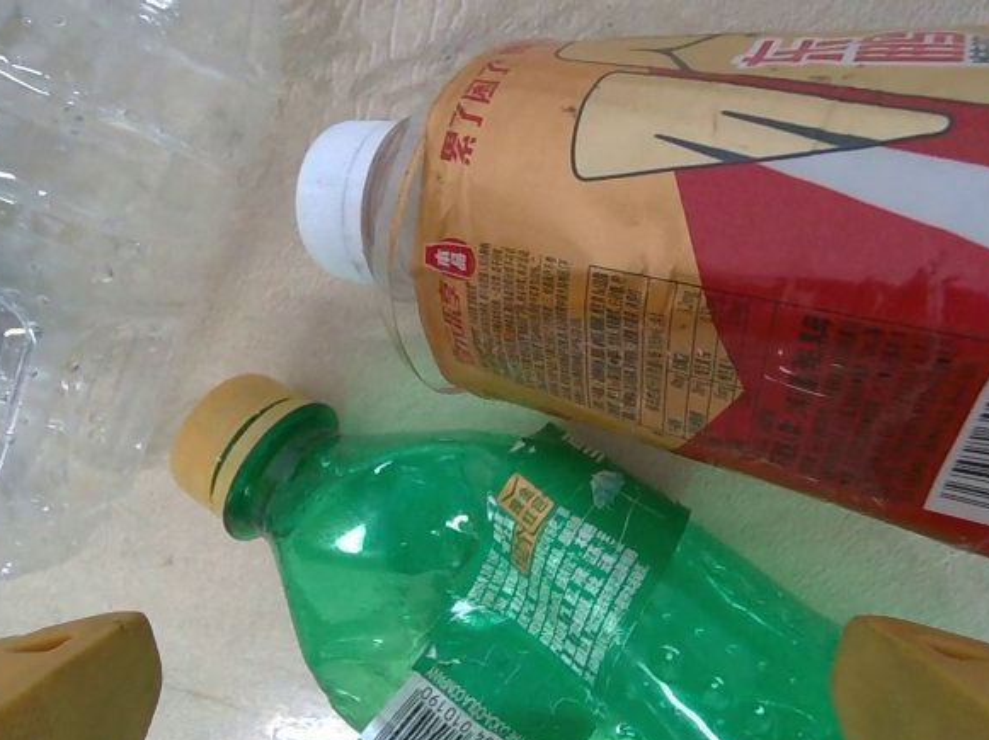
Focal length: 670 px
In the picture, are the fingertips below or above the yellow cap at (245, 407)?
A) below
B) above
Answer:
A)
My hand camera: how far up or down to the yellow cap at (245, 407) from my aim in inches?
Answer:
Up 0.6 inches.
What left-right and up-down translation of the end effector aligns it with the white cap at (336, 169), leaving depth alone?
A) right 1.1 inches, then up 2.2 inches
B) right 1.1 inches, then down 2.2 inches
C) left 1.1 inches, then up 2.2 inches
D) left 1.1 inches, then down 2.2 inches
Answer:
C)
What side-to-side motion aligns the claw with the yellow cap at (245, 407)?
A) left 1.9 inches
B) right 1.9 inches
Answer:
A)
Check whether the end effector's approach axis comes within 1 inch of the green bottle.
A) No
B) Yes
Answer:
B)
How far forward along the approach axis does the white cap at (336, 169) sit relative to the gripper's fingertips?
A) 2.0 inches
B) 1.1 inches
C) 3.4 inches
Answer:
A)
